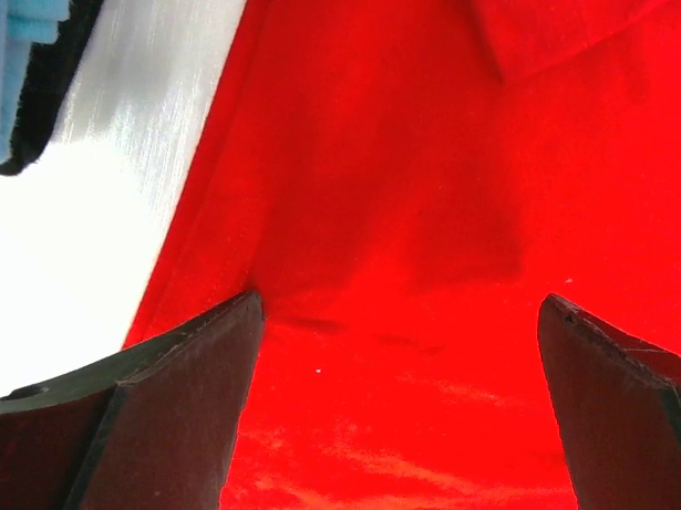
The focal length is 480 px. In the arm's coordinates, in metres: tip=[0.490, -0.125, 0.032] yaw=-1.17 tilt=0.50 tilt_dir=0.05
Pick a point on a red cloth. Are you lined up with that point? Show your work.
Red cloth: at (581, 145)
Going straight down, the gripper lands at: (392, 299)
Error right in the image ≈ 0.057 m
Error up in the image ≈ 0.049 m
Image right, in the arm's axes = (cos(yaw), sin(yaw)) = (cos(-1.17), sin(-1.17)) = (0.390, -0.921)
Image up, in the arm's axes = (-sin(yaw), cos(yaw)) = (0.921, 0.390)
Move = error right * image right + error up * image up = 0.057 * (0.390, -0.921) + 0.049 * (0.921, 0.390) = (0.067, -0.033) m
Goal = tip + move = (0.490, -0.125) + (0.067, -0.033) = (0.557, -0.158) m
Length of the move = sqrt(0.067^2 + (-0.033)^2) = 0.075 m
Lined up (within 0.02 m)? 0.075 >= 0.02, so no
